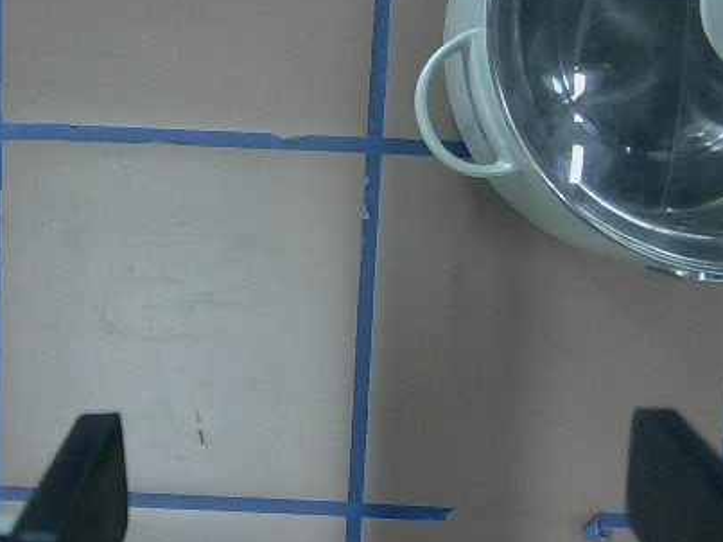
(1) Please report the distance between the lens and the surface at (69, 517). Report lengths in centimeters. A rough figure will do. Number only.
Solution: 11
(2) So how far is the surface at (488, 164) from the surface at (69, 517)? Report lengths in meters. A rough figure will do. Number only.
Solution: 0.35
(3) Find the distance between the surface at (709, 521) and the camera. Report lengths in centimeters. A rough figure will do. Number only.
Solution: 12
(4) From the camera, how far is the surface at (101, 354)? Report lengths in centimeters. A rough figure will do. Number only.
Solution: 52
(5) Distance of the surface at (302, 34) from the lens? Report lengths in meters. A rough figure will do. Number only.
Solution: 0.50
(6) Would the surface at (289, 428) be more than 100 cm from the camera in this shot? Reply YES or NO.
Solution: NO
